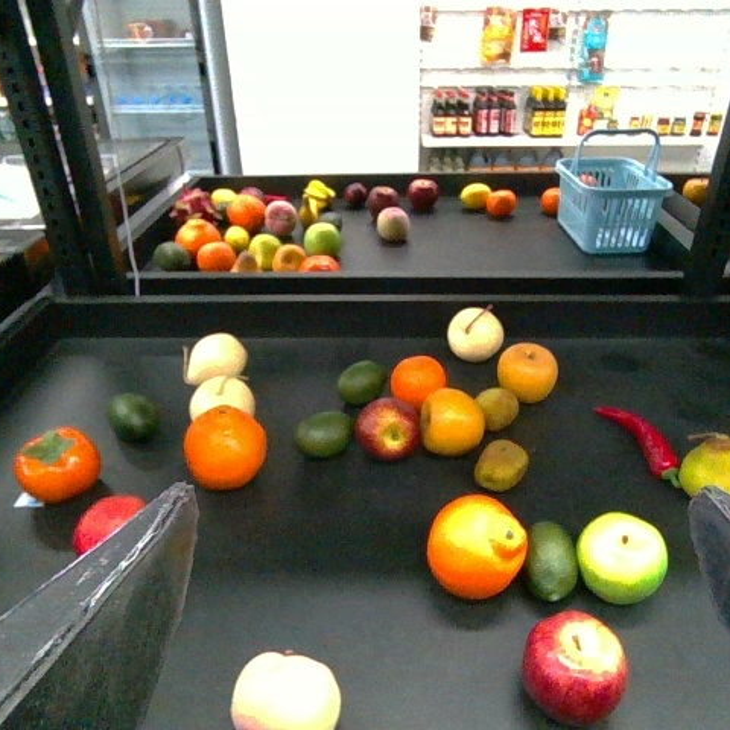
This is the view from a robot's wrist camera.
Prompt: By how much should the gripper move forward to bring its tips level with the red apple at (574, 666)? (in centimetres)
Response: 21 cm

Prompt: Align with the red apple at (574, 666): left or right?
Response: Right

